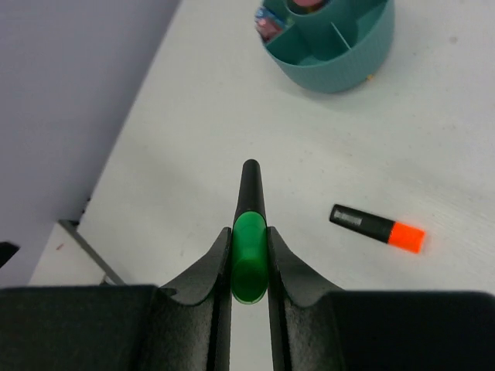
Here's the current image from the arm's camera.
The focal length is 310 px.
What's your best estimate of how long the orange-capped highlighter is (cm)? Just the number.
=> 10.4
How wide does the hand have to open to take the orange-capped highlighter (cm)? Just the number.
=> 2.6
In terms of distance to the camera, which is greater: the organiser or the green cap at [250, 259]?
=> organiser
